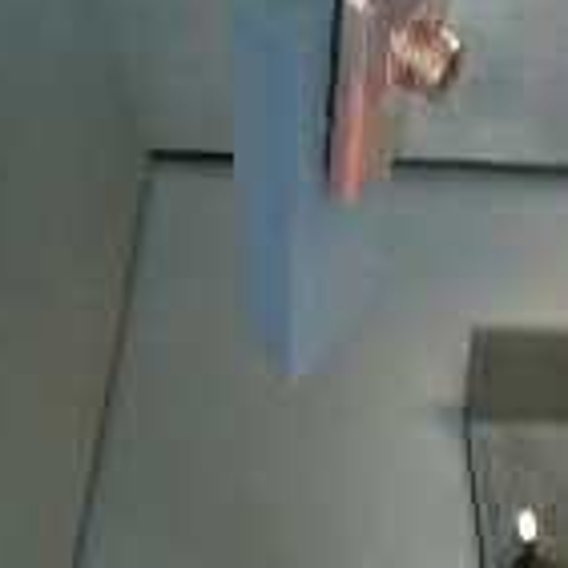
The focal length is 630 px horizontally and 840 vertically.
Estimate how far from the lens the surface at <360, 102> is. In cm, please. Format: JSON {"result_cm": 12.9}
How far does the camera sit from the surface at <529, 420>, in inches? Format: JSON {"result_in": 13.9}
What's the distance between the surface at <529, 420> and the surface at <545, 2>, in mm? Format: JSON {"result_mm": 217}
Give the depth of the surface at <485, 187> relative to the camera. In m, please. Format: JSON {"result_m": 0.439}
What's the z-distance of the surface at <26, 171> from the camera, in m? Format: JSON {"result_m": 0.353}
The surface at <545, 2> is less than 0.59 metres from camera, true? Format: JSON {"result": true}
